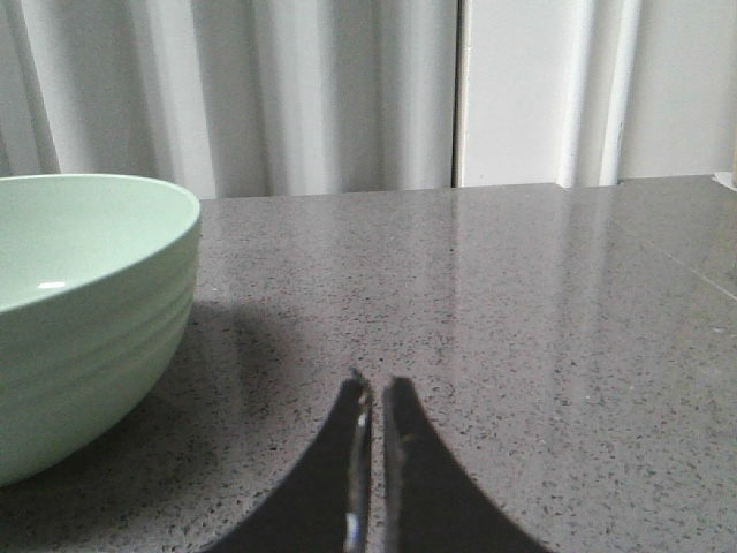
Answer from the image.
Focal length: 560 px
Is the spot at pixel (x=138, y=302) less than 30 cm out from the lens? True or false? true
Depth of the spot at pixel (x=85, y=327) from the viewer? It's 18.3 cm away.
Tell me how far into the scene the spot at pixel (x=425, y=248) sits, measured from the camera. Depth: 47.3 cm.
